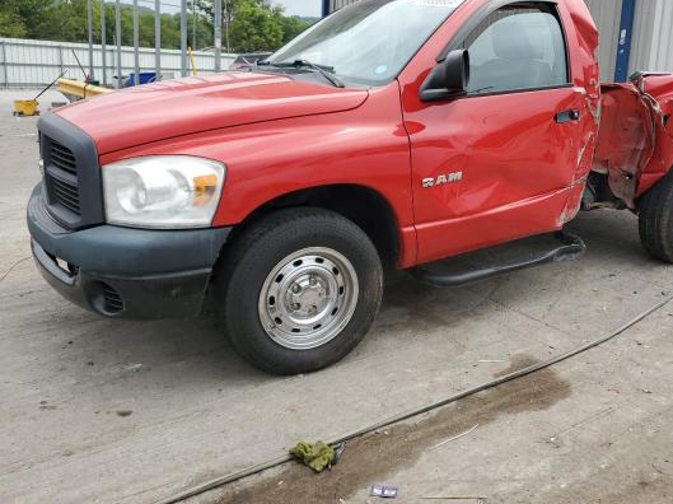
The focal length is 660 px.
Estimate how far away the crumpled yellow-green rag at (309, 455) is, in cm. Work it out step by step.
Endpoints: (288, 454), (336, 454)
Physical span ≈ 19.8 cm
Apparent span = 336 - 288 = 48 px
Depth = focal length * physical span / apparent span = 660 * 19.8 / 48 = 272.2 cm
